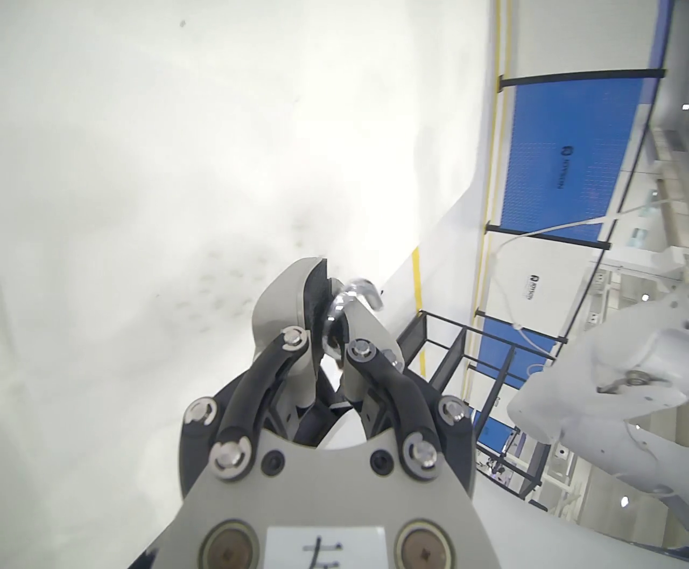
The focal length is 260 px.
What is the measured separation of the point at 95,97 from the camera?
9.7 centimetres

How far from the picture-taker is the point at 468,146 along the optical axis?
0.420 metres

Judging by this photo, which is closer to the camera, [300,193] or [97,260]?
[97,260]

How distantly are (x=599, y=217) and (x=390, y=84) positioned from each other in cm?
316.8

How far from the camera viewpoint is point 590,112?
188.8 centimetres

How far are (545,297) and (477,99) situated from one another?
364.5 cm

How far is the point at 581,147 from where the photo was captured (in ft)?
6.787

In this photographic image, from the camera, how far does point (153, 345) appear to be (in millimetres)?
146

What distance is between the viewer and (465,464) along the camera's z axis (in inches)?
2.48

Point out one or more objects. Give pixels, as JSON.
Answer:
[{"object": "white label", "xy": [327, 548]}]

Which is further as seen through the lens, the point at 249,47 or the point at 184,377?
the point at 184,377

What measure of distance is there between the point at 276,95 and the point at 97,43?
0.296 ft

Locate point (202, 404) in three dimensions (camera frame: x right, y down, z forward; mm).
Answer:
(-35, 32, 67)

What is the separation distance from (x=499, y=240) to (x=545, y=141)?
1153 mm

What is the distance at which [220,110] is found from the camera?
0.444ft

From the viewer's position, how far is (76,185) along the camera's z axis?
10.2 centimetres

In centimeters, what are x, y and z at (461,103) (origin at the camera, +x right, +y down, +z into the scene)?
(17.9, -25.7, 35.2)

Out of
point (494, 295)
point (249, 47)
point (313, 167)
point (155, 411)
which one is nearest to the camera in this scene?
point (249, 47)
